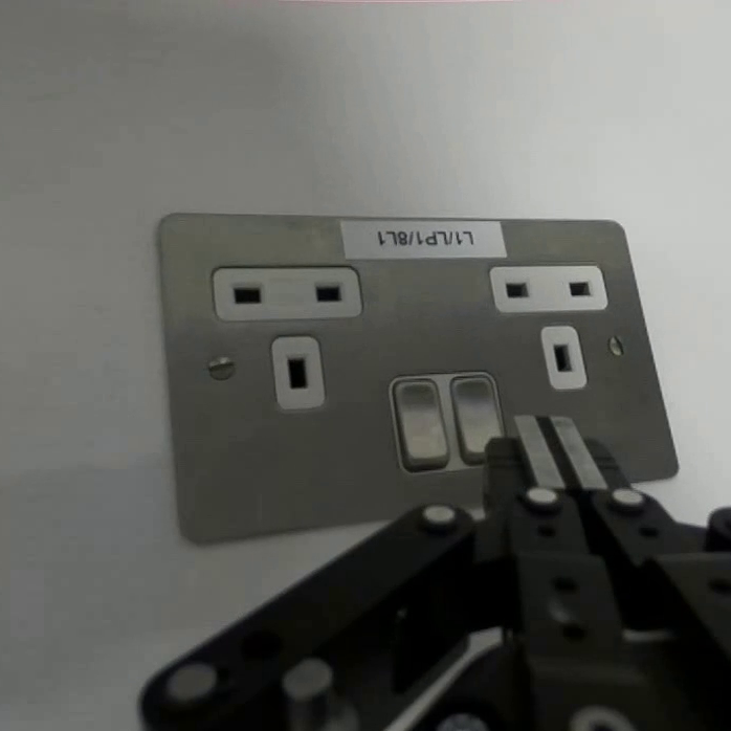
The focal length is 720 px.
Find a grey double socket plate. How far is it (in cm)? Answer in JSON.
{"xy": [245, 462], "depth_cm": 17.8}
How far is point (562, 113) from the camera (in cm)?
24.2
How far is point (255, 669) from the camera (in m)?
0.086
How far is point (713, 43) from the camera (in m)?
0.274
